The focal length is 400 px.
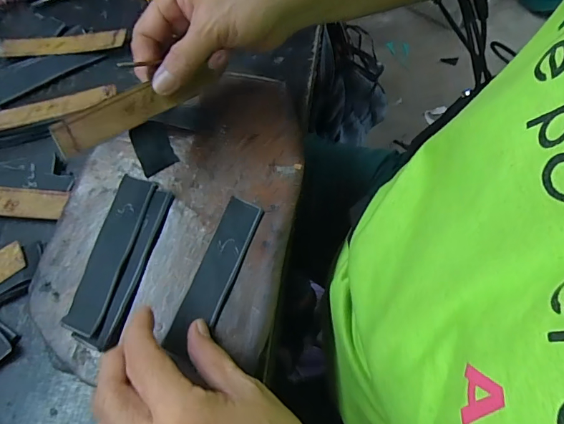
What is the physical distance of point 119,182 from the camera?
0.320 meters

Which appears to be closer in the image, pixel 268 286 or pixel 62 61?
pixel 268 286

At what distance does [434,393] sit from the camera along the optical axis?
219 millimetres

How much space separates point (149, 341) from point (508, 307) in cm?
17.6

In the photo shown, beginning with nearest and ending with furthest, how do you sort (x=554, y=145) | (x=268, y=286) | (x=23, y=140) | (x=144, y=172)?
(x=554, y=145)
(x=268, y=286)
(x=144, y=172)
(x=23, y=140)

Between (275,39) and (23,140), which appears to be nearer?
(275,39)

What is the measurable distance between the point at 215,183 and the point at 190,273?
0.246 ft

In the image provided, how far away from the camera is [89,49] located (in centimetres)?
40.1

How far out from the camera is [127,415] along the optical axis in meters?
0.196

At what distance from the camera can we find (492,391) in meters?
0.169

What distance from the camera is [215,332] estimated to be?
0.872 ft

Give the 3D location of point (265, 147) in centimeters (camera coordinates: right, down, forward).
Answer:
(-1.3, -5.3, 33.3)

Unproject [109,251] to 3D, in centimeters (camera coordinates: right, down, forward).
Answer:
(-12.6, 2.8, 29.3)

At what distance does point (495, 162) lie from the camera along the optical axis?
194 millimetres

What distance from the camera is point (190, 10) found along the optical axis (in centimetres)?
26.9

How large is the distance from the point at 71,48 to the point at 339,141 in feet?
2.038

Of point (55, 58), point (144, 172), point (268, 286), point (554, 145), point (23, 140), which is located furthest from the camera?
point (55, 58)

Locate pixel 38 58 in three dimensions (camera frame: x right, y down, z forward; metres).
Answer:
(-0.241, -0.152, 0.397)

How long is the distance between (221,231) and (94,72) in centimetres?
23.6

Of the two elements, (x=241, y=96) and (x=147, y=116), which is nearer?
(x=147, y=116)

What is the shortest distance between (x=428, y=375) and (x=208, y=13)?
10.11 inches

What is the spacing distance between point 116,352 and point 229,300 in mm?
79

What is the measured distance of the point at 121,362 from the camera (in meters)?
0.219
